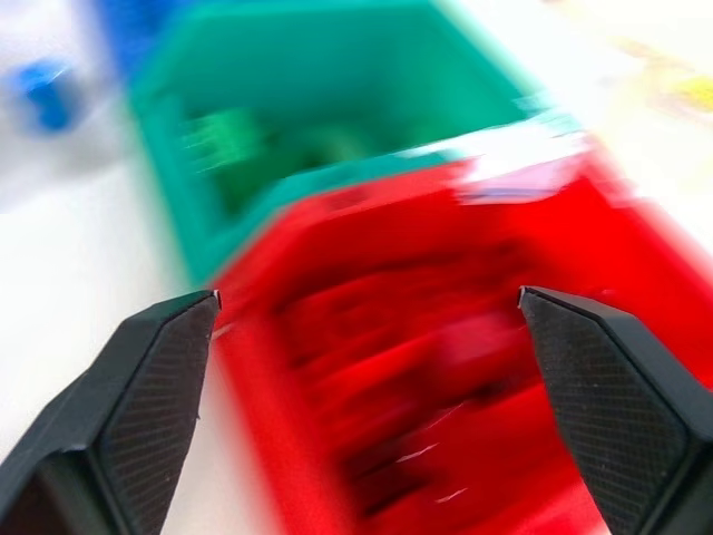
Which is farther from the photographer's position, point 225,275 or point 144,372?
point 225,275

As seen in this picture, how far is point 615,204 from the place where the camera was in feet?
0.635

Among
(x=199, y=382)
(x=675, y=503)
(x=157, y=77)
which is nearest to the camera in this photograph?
(x=675, y=503)

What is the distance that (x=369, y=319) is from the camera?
0.598 ft

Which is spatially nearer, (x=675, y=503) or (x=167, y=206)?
(x=675, y=503)

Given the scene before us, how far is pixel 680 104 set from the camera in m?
0.330

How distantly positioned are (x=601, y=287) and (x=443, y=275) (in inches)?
2.92

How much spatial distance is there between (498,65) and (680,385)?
0.665ft

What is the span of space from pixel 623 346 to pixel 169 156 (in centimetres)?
18.4

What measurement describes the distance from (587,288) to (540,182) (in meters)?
0.056

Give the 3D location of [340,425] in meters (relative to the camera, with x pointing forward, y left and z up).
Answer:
(0.156, 0.004, -0.056)

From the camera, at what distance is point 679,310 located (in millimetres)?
181

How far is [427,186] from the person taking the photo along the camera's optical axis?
0.167 meters

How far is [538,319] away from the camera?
0.312 ft

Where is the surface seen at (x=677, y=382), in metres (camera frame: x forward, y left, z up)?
(0.062, -0.046, -0.016)

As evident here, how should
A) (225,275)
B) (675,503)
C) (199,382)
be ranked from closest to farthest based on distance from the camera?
(675,503), (199,382), (225,275)

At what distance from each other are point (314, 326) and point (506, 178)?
0.101 meters

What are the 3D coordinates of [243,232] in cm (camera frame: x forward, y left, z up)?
(15.9, 3.8, 1.2)

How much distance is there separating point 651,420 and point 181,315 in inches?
2.98

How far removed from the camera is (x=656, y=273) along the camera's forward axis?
0.186m

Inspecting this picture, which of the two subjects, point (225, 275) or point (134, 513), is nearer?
point (134, 513)

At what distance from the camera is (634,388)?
0.210 feet

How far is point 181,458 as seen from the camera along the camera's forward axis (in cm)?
7.7
